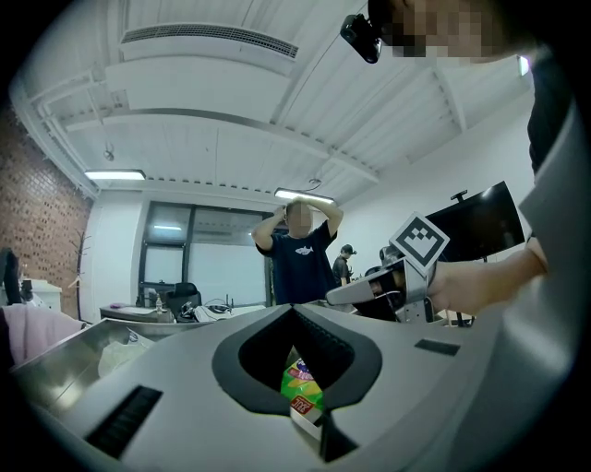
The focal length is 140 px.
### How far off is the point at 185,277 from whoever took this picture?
roughly 2168 mm

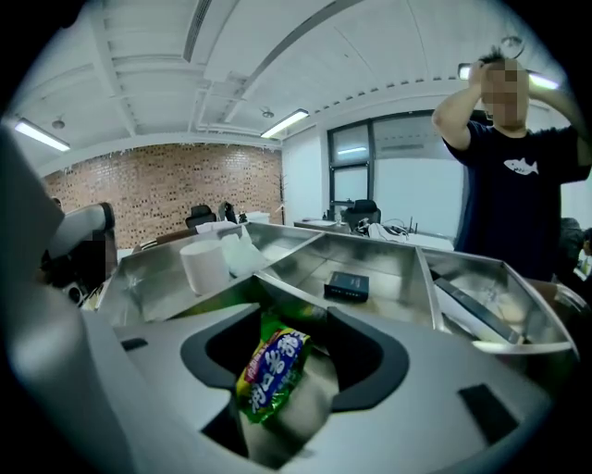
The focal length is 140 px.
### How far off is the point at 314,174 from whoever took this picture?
roughly 2903 mm

